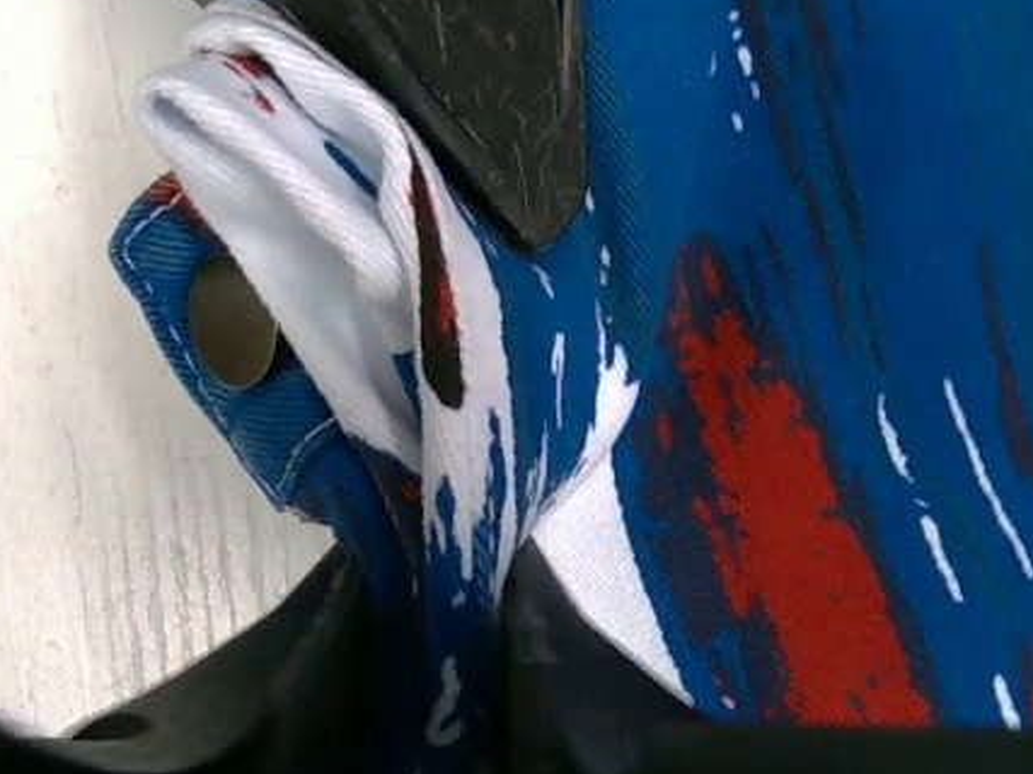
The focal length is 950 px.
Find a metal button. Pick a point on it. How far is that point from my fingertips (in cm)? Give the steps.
Where the fingertips would meet: at (439, 557), depth ≈ 14.9 cm
Metal button: at (233, 322), depth ≈ 12.4 cm
Ahead = object depth − fingertip depth = 12.4 − 14.9 = -2.5 cm
Right of the fingertips ≈ -2.6 cm
Down from the fingertips ≈ -3.4 cm
Straight-line distance = √(ahead² + right² + down²) = √((-2.5)² + (-2.6)² + (-3.4)²) = 5.0 cm
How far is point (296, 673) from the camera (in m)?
0.090
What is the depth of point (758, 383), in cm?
15.7
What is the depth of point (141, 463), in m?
0.196
